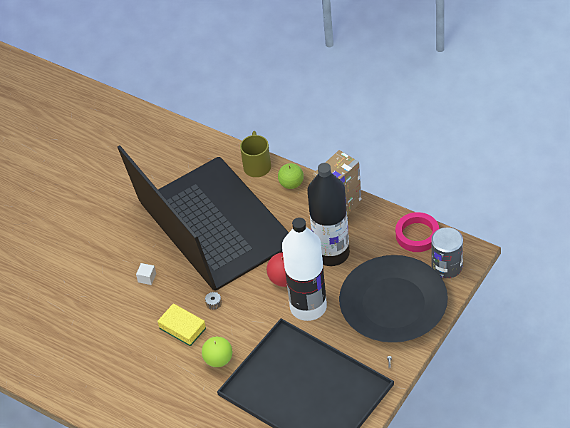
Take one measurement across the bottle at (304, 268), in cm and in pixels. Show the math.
True size ≈ 8.6 cm
Edges: (285, 271), (322, 267)
Apparent size = sqrt((322 - 285)^2 + (271 - 267)^2) = 37 px
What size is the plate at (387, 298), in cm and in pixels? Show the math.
True size ≈ 25.2 cm
Edges: (339, 298), (447, 298)
Apparent size = 447 - 339 = 108 px
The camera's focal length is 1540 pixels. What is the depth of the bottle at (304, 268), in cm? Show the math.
Depth = focal length * true size / apparent size = 1540 * 8.6 / 37 = 357.9 cm
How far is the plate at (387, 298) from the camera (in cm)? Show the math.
Depth = focal length * true size / apparent size = 1540 * 25.2 / 108 = 359.3 cm
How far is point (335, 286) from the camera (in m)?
3.684
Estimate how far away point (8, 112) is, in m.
4.142
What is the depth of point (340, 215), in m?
3.594
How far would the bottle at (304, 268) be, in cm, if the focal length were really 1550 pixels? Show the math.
Depth = focal length * true size / apparent size = 1550 * 8.6 / 37 = 360.3 cm
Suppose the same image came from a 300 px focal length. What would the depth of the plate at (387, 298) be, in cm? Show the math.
Depth = focal length * true size / apparent size = 300 * 25.2 / 108 = 70.0 cm
